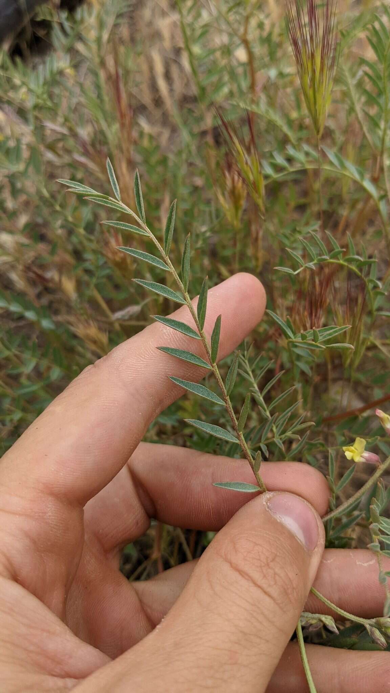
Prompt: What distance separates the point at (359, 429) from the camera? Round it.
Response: approx. 24 centimetres

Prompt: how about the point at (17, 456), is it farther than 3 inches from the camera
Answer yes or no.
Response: yes

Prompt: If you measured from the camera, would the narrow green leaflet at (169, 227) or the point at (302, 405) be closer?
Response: the narrow green leaflet at (169, 227)

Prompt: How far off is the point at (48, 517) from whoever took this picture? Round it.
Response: approx. 20 centimetres

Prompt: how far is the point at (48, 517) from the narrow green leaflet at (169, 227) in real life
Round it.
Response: approx. 8 centimetres

